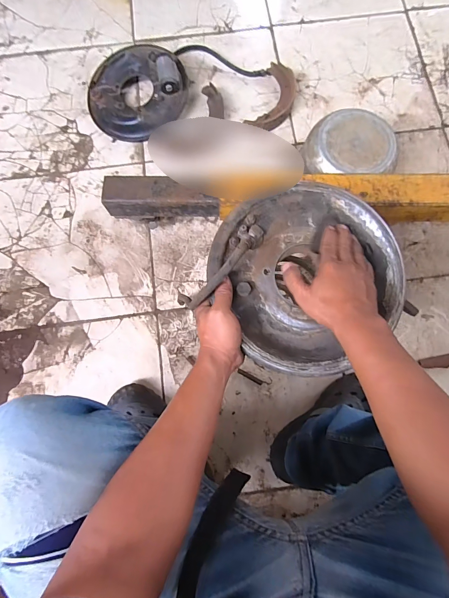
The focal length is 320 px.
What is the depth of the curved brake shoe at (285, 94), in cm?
86.4
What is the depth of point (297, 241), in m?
0.398
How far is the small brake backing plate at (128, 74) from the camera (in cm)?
84.9
